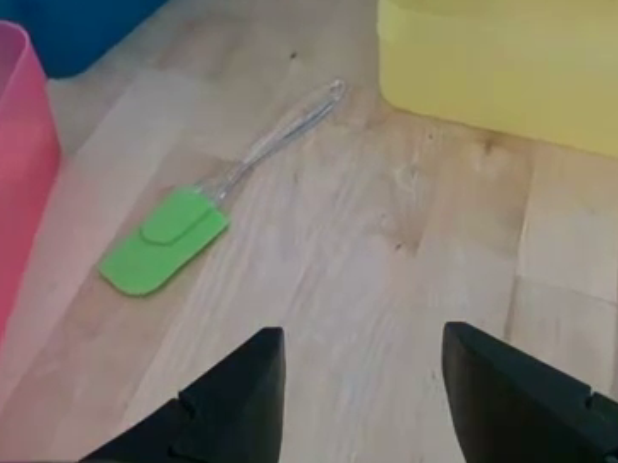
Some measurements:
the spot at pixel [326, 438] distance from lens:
22 centimeters
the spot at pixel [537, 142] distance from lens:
31 centimeters
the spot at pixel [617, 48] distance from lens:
36 centimeters
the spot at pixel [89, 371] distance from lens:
23 centimeters
